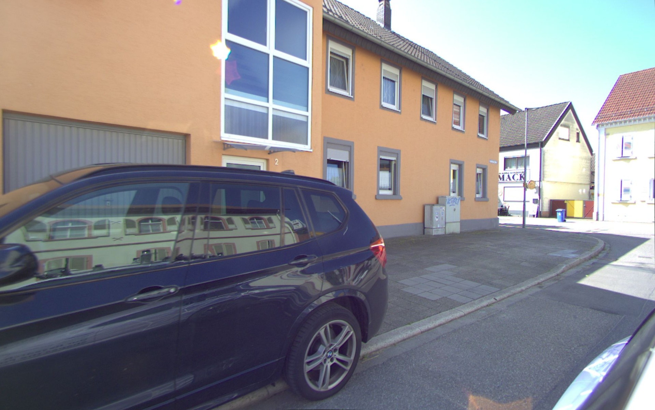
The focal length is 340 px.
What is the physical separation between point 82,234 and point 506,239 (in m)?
11.7

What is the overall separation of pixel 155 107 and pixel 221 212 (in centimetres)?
419

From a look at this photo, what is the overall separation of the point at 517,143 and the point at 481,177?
61.0 ft

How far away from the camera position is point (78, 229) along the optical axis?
2.85 m

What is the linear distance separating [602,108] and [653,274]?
26127 mm

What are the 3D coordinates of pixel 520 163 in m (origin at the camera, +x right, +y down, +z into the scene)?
(18.24, -3.37, 31.35)

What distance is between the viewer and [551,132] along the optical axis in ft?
97.3

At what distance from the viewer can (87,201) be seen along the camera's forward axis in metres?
1.74

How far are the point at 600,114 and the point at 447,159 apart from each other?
21.2 metres

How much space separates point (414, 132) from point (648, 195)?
22627 mm

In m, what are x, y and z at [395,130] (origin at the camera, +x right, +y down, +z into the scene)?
(2.42, -2.30, 11.38)

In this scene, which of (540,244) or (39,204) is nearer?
(39,204)

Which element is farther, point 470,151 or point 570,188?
point 570,188

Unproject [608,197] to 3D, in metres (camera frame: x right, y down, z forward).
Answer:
(21.56, -0.22, 25.63)

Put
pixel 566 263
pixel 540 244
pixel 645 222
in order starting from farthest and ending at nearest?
pixel 645 222
pixel 540 244
pixel 566 263

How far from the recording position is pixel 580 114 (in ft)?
106

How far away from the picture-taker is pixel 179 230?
1.99m

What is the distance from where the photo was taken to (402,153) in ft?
38.5

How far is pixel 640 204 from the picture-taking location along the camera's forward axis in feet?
78.7

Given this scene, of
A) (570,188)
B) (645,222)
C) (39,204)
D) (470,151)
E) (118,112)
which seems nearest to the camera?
(39,204)

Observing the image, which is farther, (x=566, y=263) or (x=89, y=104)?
(x=566, y=263)

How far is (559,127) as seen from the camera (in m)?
30.4

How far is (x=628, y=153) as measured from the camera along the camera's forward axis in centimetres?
2465
